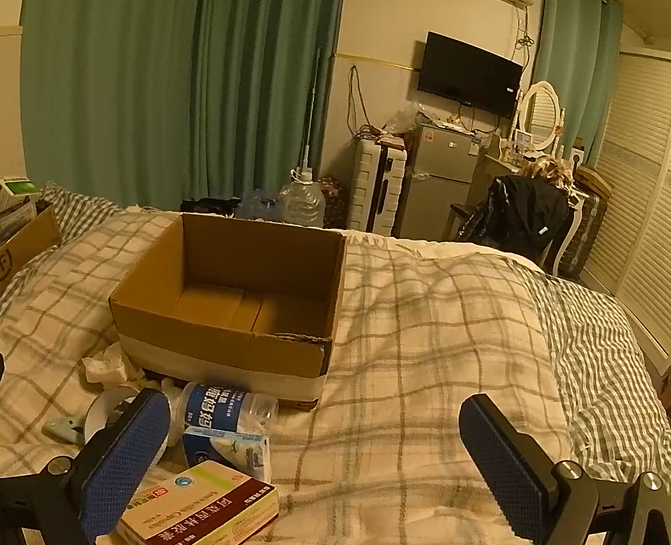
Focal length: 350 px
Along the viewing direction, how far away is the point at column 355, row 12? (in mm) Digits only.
1835
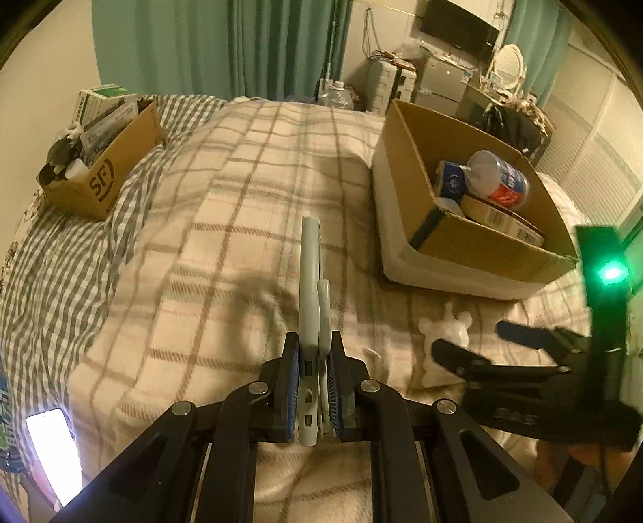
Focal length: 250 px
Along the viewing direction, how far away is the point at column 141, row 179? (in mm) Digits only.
254
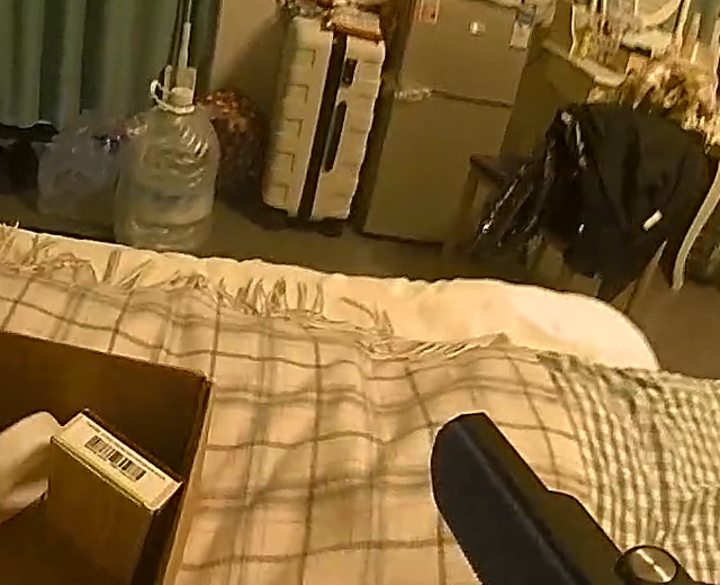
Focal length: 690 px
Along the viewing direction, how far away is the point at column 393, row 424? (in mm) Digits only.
552
